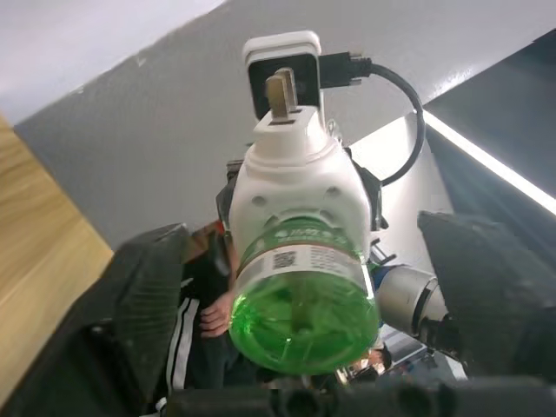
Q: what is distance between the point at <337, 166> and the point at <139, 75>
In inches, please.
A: 25.5 inches.
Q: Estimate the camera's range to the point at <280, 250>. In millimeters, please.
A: 103 millimeters.
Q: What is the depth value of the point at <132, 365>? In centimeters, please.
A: 6.8 centimeters.
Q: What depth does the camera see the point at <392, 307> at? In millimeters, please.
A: 350 millimeters.
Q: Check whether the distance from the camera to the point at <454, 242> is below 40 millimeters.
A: No.
